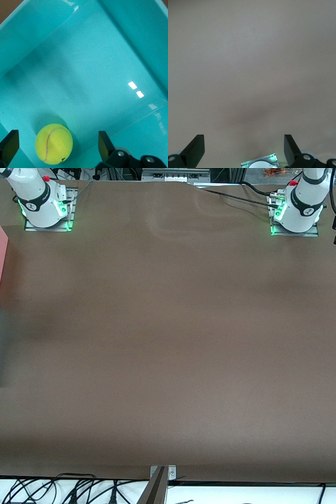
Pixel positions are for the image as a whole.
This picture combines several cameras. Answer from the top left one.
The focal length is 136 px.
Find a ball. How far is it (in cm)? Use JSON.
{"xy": [54, 143], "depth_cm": 21.6}
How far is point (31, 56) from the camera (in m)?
0.250
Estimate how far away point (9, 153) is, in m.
0.126
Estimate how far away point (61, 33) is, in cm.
23.4
